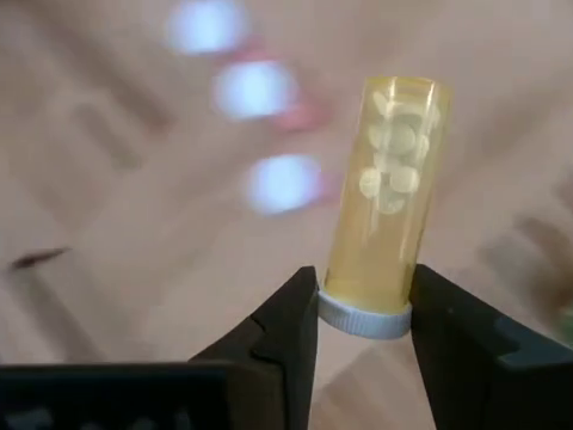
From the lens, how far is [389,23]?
0.713ft

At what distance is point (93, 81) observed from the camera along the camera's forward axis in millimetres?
466

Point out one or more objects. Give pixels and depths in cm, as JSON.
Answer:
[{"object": "yellow bottle", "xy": [383, 196], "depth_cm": 9.6}]

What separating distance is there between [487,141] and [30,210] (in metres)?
0.52

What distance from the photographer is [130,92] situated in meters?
0.45

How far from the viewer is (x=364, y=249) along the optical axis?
97 mm

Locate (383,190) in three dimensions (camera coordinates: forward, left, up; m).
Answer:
(0.096, -0.025, 0.006)

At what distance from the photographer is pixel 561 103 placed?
191 millimetres

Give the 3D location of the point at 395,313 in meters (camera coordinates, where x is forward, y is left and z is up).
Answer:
(0.092, -0.027, -0.024)

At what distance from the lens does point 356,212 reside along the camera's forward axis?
0.10m

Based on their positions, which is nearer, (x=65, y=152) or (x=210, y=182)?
(x=210, y=182)

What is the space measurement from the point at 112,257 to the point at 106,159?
8.60 inches

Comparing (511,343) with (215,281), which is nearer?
(511,343)

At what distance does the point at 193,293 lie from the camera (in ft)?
0.88

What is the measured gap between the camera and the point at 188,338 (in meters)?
0.27

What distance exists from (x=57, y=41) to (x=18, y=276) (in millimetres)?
290

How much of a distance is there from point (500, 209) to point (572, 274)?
19.0 centimetres

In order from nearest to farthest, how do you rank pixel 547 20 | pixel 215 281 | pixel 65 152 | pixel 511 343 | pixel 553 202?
pixel 511 343 → pixel 547 20 → pixel 215 281 → pixel 553 202 → pixel 65 152
